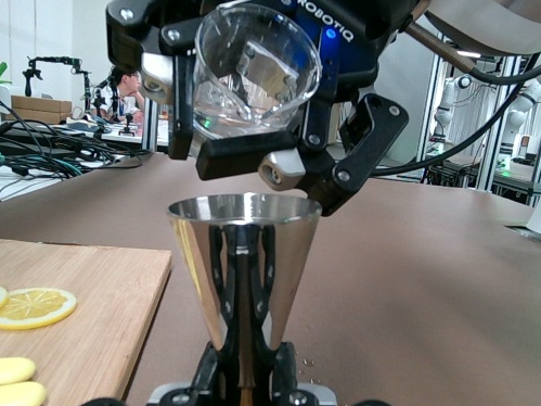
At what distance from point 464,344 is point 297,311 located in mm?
147

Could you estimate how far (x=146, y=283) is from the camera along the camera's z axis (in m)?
0.364

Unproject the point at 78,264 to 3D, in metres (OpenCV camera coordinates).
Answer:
(-0.176, 0.056, 0.386)

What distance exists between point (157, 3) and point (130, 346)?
202mm

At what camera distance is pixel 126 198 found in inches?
29.17

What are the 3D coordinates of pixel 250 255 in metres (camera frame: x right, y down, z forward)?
(-0.005, 0.013, 0.107)

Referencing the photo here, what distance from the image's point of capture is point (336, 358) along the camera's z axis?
313 millimetres

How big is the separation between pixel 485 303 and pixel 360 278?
137 mm

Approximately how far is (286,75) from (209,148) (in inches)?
2.00

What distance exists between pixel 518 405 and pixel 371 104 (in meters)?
0.231

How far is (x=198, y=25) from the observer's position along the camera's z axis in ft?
0.645

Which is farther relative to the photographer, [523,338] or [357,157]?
[523,338]

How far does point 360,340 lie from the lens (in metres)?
0.345

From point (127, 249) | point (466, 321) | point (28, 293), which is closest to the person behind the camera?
point (28, 293)

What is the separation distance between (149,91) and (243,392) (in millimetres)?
136

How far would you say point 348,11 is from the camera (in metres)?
0.223

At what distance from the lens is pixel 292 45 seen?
19.1 cm

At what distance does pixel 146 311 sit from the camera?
1.041 ft

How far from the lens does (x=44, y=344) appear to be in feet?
0.846

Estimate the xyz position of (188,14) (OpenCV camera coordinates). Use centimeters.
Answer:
(-4.2, -9.7, 21.7)

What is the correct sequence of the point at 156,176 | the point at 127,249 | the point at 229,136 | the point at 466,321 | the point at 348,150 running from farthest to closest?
1. the point at 156,176
2. the point at 127,249
3. the point at 466,321
4. the point at 348,150
5. the point at 229,136

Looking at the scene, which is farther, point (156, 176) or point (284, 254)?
point (156, 176)

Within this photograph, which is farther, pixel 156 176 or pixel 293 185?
pixel 156 176
